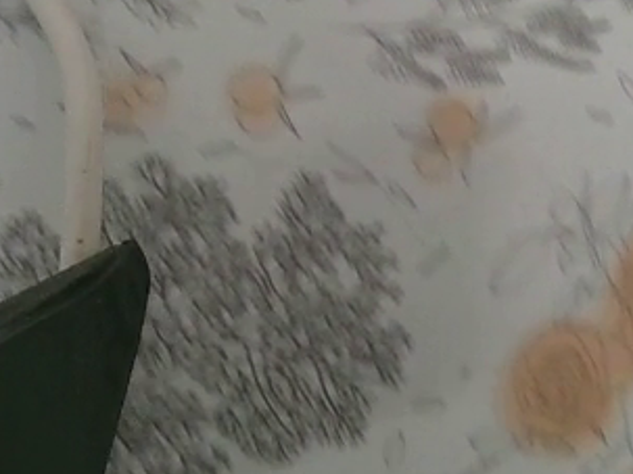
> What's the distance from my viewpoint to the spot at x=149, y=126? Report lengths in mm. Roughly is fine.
~175 mm.
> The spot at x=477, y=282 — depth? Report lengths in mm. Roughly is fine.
~192 mm.
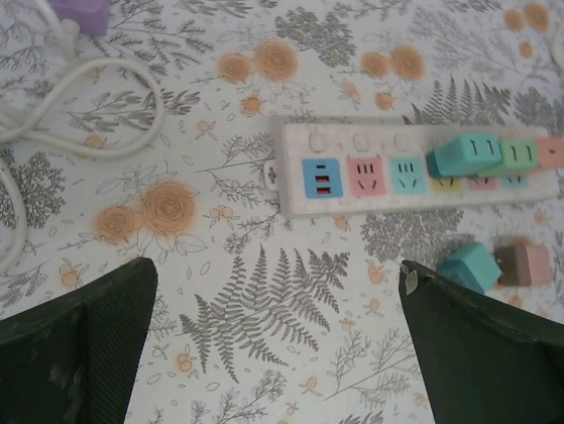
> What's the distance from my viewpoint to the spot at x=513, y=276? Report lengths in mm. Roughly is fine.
~391 mm.
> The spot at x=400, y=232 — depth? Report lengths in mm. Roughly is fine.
~383 mm.
